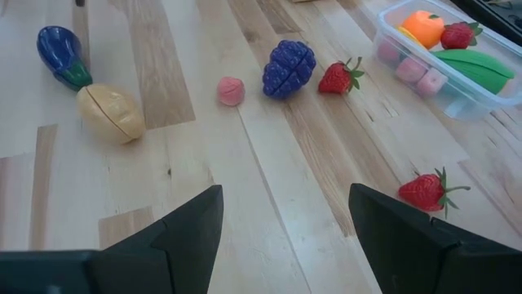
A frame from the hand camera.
To reach the red strawberry at (339, 81) starting at the tan potato, which would be the wrong way to move in the image, left or right?
Left.
Should someone behind the camera, looking the same way, grab the tan potato with their left or right hand if they want to reach across their body?
Right.
With respect to the red strawberry at (339, 81), does a leftward slide of the gripper in the camera image move it toward it or away from it?
Away from it.
